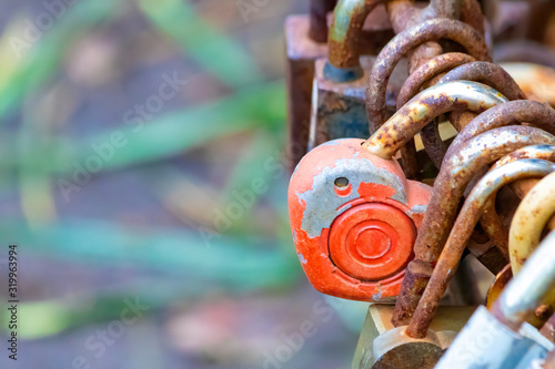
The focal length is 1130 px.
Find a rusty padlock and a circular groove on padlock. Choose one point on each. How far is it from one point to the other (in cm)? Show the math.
Rusty padlock: at (364, 186), depth ≈ 30.4 cm
Circular groove on padlock: at (372, 241), depth ≈ 31.1 cm
Offset in the image plane ≈ 1.5 cm
Depth offset = 31.1 − 30.4 = 0.7 cm
Total distance = √(offset in the image plane² + depth offset²) = √(1.5² + 0.7²) = 1.7 cm
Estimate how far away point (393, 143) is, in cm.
30.5
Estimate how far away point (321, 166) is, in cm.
30.5
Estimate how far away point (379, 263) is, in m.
0.315
